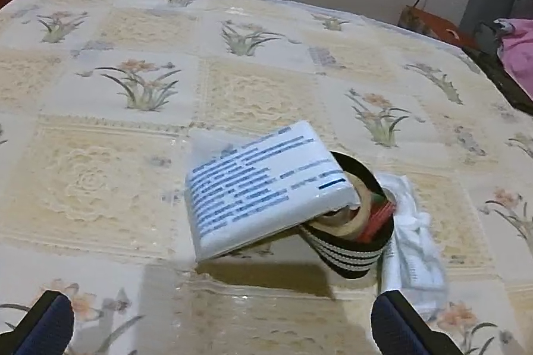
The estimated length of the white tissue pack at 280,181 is 7.7 cm.
